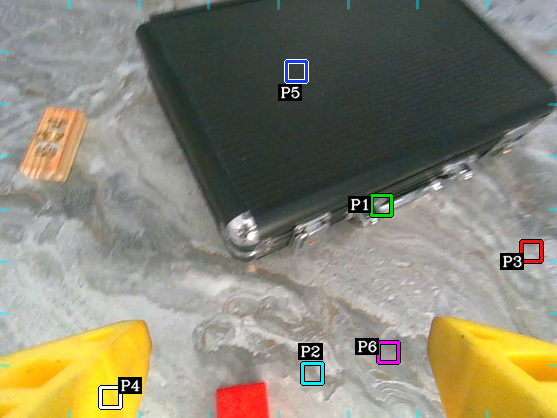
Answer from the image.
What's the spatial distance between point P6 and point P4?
I get 212 millimetres.
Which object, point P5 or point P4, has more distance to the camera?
Point P5 is further.
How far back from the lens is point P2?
The depth is 232 millimetres.
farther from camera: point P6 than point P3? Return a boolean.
false
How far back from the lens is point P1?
It's about 275 millimetres away.
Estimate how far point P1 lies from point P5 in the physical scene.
roughly 123 millimetres
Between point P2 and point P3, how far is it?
~217 millimetres
